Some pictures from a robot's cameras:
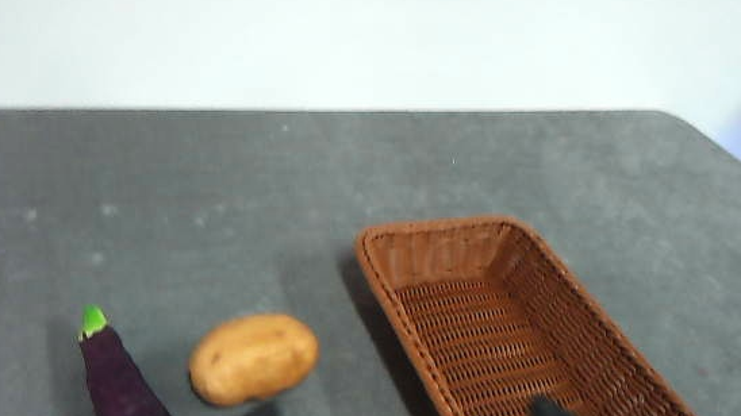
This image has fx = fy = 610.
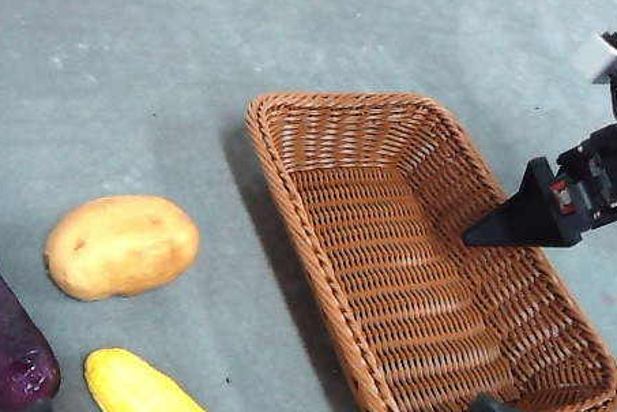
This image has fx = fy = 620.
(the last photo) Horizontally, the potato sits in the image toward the left.
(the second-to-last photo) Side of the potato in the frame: left.
